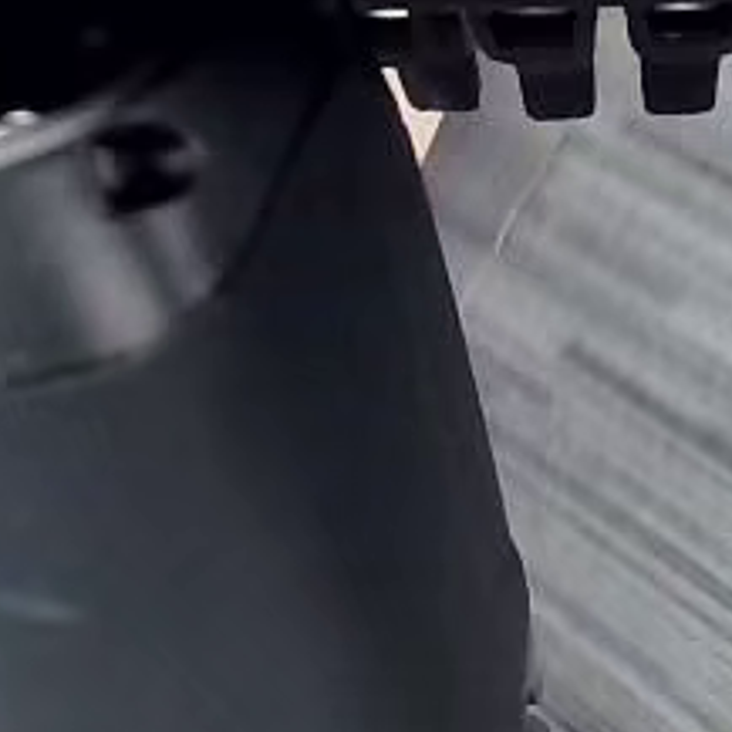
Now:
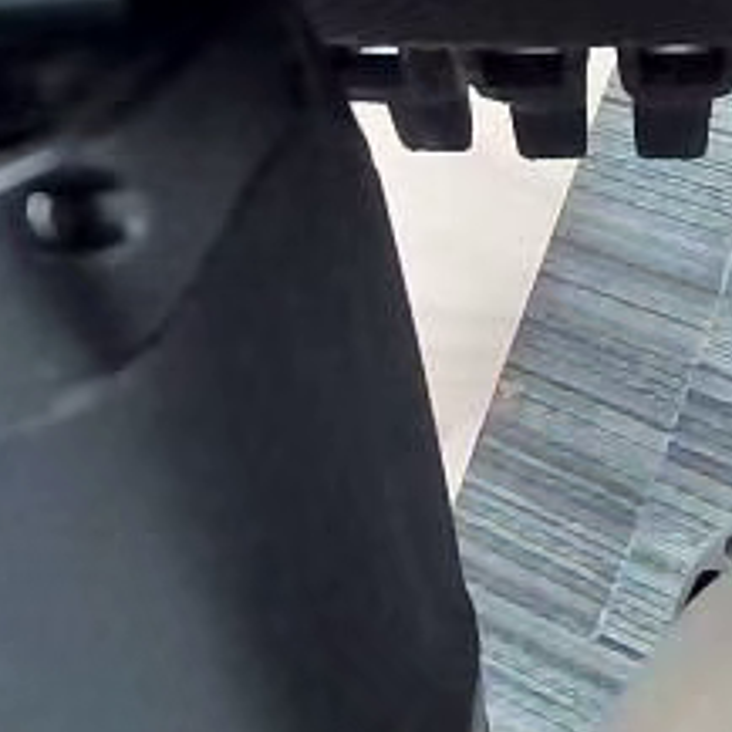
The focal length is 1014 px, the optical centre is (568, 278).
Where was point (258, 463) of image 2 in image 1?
on the gripper
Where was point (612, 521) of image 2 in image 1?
hidden
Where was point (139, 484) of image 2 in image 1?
moved
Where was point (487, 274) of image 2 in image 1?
hidden
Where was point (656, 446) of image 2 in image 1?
hidden
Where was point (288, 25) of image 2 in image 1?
on the gripper
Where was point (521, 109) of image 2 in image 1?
on the gripper
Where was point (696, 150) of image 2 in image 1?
on the gripper
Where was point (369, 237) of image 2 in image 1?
on the gripper
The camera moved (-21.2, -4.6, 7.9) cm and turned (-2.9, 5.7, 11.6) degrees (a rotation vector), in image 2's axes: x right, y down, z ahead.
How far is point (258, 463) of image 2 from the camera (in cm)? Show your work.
Same point in image 1: it moves with the camera, so can't triangulate
Depth by eye ≈ 5.5 cm
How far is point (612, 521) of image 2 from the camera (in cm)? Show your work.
Same point in image 1: hidden, so can't triangulate
Depth by eye ≈ 61.6 cm
